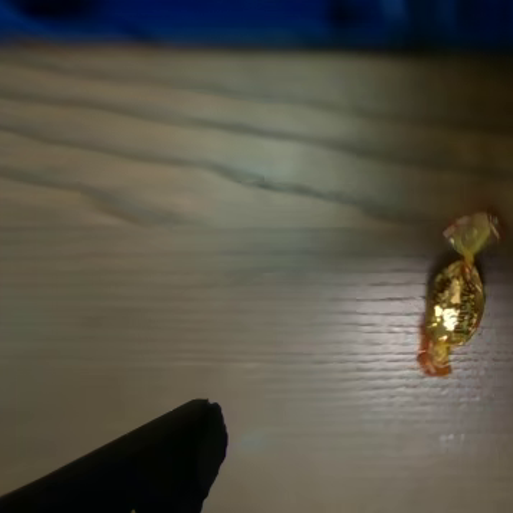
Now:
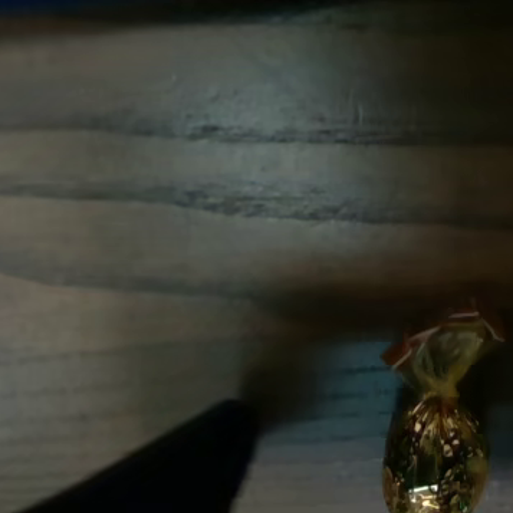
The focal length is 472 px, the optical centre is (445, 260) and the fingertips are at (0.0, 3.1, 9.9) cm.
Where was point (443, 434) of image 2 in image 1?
[463, 280]
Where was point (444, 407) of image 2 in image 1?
[465, 266]
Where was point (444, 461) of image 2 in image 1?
[463, 294]
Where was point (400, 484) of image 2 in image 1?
[437, 306]
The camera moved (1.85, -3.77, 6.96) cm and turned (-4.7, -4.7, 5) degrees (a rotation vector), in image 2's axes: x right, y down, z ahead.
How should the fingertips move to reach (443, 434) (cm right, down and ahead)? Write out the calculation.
Same point in image 1: (463, 280)
Lens distortion: small
With the camera's turn undone = (463, 280) rotated by (4.7, 4.7, -5) degrees = (502, 238)
Shift in y = 238 - 434 = -196 px
Pixels from centre = 238 - 260 = -22 px
Depth = (focal length * move down - pixels from centre * move ahead) / shift = (472 * (-3.77) - (-22) * 6.96) / (-196) = (-1779.44 - (-153.12)) / (-196) = -1626.32 / (-196) = 8.3 cm
Right of the camera = (x - centre x) * depth / focal length = (443 - 445) * 8.3 / 472 = 0.0 cm
Down from the camera = (y - centre y) * depth / focal length = (434 - 260) * 8.3 / 472 = 3.1 cm
Offset = (right, down, depth) - fingertips = (0.0, 3.1, 8.3) - (0.0, 3.1, 9.9) = (0.0, 0.0, -1.6) cm
If I closed now, would that point be between the fingertips? yes
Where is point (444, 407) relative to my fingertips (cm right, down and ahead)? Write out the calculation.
Same point in image 1: (465, 266)
Lens distortion: small
With the camera's turn undone = (465, 266) rotated by (4.7, 4.7, -5) degrees = (503, 224)
Shift in y = 224 - 407 = -183 px
Pixels from centre = 224 - 260 = -36 px
Depth = (focal length * move down - pixels from centre * move ahead) / shift = (472 * (-3.77) - (-36) * 6.96) / (-183) = (-1779.44 - (-250.56)) / (-183) = -1528.88 / (-183) = 8.4 cm
Right of the camera = (x - centre x) * depth / focal length = (444 - 445) * 8.4 / 472 = 0.0 cm
Down from the camera = (y - centre y) * depth / focal length = (407 - 260) * 8.4 / 472 = 2.6 cm
Offset = (right, down, depth) - fingertips = (0.0, 2.6, 8.4) - (0.0, 3.1, 9.9) = (0.0, -0.5, -1.5) cm
If I closed now, would that point be between the fingertips? maybe
